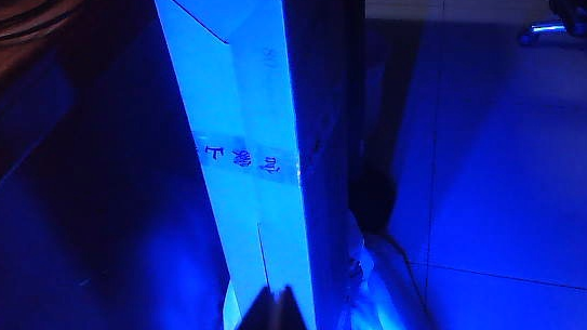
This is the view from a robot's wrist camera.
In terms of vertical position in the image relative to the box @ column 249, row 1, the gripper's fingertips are further down.
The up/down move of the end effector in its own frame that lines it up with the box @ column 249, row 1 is 47 millimetres down.
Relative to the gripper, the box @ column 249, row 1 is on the left.
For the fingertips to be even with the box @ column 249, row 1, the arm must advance 295 millimetres.
